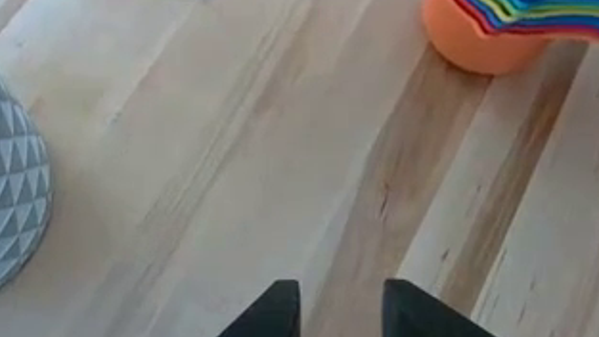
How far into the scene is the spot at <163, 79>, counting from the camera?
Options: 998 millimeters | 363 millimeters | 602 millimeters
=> 363 millimeters
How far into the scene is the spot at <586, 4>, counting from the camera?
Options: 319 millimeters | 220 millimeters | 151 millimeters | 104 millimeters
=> 319 millimeters
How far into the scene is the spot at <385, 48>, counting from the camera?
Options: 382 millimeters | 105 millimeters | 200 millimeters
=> 382 millimeters
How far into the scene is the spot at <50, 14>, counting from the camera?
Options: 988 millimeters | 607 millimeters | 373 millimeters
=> 373 millimeters
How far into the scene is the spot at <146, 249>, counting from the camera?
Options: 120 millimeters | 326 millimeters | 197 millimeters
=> 326 millimeters
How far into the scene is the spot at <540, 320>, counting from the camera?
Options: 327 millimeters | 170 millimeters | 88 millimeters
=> 327 millimeters
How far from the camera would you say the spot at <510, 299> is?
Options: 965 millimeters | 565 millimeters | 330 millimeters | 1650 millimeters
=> 330 millimeters
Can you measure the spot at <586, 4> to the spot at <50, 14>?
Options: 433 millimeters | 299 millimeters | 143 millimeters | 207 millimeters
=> 299 millimeters
